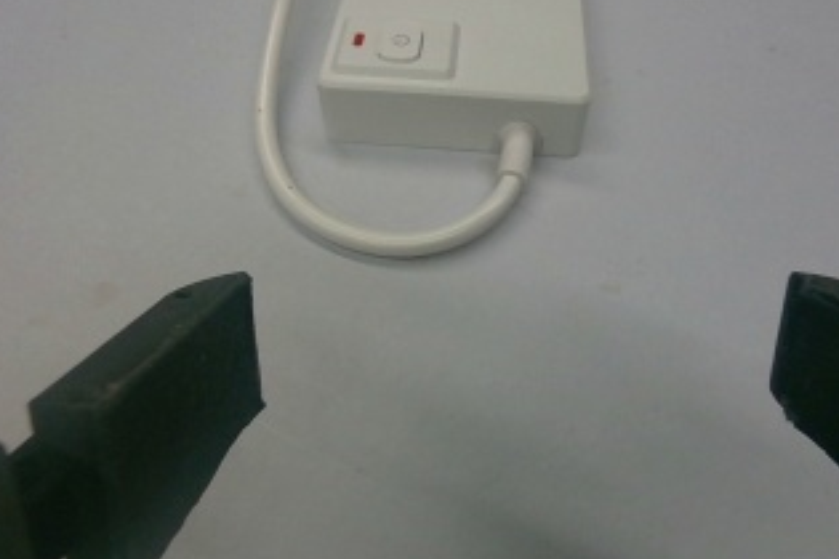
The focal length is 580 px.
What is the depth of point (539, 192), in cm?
18.8
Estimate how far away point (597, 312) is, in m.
0.16
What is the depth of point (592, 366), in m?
0.16
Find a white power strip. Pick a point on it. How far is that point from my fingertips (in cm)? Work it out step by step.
Where the fingertips would meet: at (505, 294), depth ~ 11.2 cm
White power strip: at (454, 62), depth ~ 18.3 cm
Ahead = object depth - fingertip depth = 18.3 - 11.2 = 7.1 cm
Right of the fingertips ~ -1.1 cm
Down from the fingertips ~ -6.9 cm
Straight-line distance = sqrt(ahead**2 + right**2 + down**2) = sqrt(7.1**2 + (-1.1)**2 + (-6.9)**2) = 10.0 cm
